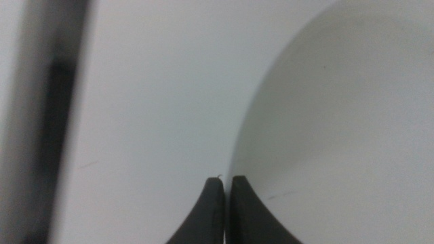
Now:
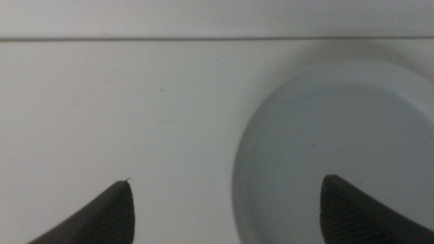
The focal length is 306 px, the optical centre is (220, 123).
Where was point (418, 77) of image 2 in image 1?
out of view
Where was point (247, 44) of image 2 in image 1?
out of view
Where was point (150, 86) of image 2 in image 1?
out of view
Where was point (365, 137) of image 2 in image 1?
out of view
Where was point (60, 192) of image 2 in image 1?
[234, 45]
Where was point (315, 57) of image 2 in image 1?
out of view
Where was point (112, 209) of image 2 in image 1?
on the gripper
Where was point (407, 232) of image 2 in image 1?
on the gripper
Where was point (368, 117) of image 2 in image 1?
out of view
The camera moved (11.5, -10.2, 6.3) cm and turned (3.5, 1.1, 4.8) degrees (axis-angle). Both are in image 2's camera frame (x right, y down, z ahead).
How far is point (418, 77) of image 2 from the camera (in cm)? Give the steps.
Match in image 1: out of view, so can't triangulate
Depth: about 24.5 cm
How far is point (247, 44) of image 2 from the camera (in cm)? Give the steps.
Match in image 1: out of view, so can't triangulate
Depth: about 24.3 cm
